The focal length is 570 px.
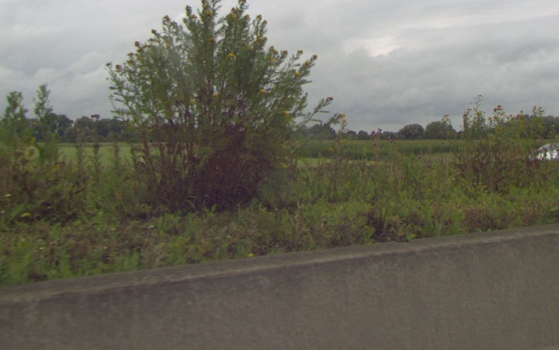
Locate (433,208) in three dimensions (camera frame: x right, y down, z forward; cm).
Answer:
(119, 25, 456)

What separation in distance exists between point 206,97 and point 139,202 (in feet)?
3.09

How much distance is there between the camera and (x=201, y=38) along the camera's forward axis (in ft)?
15.6

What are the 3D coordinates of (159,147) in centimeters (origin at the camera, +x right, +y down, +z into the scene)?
(-93, -20, 434)

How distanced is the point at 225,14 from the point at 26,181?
1.90m

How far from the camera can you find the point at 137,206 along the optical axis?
3.90 m

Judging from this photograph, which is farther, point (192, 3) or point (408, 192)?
point (408, 192)

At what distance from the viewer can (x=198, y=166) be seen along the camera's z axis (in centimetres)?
433

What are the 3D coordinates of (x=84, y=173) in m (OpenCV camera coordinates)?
(-1.52, -0.01, 4.37)

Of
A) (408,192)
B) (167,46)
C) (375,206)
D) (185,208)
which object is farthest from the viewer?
(408,192)

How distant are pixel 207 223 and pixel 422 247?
128 centimetres

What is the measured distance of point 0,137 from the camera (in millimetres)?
4009

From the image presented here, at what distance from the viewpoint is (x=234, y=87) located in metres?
4.07

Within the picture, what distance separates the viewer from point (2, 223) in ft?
11.1

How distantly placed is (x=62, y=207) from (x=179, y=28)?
66.9 inches

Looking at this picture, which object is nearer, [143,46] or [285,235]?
[285,235]

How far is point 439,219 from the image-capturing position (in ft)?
11.9

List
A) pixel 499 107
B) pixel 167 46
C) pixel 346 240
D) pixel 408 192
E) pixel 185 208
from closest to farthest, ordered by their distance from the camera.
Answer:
pixel 346 240
pixel 185 208
pixel 167 46
pixel 408 192
pixel 499 107

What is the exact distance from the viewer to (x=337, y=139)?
20.7ft

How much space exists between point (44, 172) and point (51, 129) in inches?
21.0

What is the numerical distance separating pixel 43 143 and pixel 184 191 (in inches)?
41.0

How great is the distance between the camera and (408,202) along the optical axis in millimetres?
4835

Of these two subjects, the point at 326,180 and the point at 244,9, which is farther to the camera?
the point at 326,180
